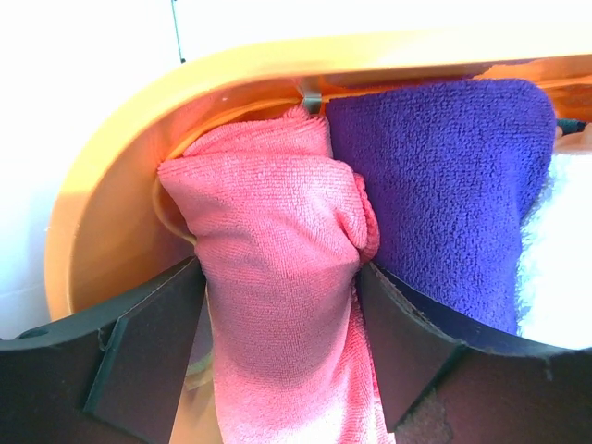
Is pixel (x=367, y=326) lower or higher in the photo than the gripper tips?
lower
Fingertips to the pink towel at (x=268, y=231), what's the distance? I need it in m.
0.034 m
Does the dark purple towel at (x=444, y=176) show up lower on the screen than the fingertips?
no
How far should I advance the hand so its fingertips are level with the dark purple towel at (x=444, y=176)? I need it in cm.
0.8 cm
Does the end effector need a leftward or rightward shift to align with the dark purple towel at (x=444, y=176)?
right
